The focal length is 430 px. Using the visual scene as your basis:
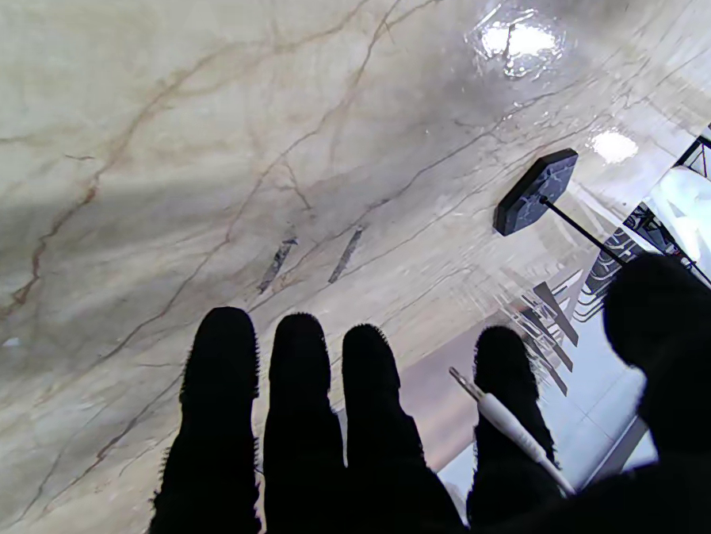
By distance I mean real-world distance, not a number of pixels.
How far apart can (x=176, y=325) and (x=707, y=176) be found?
199.82 inches

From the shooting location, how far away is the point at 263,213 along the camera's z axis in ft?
0.683

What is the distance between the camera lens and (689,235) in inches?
134.97

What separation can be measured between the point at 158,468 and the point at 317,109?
30.4 centimetres

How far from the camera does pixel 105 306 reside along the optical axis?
19.2cm

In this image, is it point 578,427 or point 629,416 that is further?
point 629,416

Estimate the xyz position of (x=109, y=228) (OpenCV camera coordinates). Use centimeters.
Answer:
(-8.9, -1.4, 16.6)

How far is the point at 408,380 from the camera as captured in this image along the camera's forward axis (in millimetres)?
649

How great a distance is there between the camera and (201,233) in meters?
0.195

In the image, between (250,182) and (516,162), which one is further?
(516,162)

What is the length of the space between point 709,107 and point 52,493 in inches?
34.85

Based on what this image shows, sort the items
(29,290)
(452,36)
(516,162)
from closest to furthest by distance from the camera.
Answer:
(29,290) < (452,36) < (516,162)

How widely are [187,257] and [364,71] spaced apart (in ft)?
0.367

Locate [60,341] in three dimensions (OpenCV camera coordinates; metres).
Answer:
(-0.123, 0.031, 0.192)

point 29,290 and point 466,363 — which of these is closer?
point 29,290

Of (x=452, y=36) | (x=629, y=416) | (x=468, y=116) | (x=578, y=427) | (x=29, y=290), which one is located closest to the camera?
(x=29, y=290)

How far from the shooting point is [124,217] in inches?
6.56

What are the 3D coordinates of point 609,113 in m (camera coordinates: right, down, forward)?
(0.234, -0.142, 0.376)

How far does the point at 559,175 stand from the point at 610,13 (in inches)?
5.52

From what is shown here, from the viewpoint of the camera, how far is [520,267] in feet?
1.935

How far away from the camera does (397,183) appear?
256mm

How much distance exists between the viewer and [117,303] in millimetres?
196

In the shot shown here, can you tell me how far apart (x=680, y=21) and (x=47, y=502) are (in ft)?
1.876
